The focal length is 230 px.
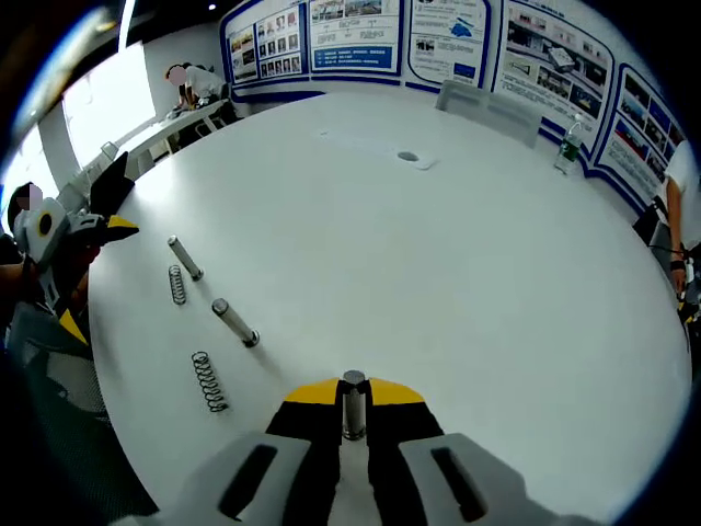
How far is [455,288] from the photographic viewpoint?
20.7cm

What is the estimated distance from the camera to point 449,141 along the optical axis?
46.0cm

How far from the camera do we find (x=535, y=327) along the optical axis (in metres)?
0.177

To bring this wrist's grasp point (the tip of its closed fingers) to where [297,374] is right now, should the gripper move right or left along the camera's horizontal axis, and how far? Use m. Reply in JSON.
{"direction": "left", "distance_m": 0.048}

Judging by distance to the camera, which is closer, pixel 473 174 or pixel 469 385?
pixel 469 385

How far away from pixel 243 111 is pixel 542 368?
4.657 meters

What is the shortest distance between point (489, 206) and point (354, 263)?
0.231m

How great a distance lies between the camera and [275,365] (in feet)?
0.535

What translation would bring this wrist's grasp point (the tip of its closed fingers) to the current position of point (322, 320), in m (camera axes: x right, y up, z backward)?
(-0.031, 0.020, -0.063)

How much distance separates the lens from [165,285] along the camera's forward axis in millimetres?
206

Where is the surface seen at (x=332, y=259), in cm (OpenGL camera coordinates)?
(-2.2, 1.1, -22.9)

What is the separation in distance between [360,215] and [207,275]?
19.1 centimetres

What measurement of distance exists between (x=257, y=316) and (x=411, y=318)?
0.133 meters

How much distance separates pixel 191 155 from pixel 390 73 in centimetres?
200.8

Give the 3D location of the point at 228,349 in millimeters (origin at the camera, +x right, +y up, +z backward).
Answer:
(-108, -67, -168)

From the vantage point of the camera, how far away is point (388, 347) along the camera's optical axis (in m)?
0.173

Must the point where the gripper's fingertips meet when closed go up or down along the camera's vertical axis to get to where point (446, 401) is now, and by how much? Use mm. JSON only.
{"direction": "down", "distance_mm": 37}

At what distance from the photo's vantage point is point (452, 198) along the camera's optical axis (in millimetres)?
301

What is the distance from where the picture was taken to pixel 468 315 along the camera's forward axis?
19.0 cm

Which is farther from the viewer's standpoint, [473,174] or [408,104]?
[408,104]

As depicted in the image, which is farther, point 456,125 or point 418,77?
point 418,77

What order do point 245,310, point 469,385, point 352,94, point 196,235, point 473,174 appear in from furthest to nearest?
point 352,94
point 473,174
point 196,235
point 245,310
point 469,385

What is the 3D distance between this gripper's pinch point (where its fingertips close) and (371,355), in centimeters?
4.5

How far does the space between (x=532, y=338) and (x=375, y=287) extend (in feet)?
0.551

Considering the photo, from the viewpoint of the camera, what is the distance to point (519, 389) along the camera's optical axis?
0.142 metres

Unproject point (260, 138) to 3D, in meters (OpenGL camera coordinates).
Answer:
(-0.234, 0.326, -0.470)

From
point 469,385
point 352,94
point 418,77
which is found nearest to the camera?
point 469,385
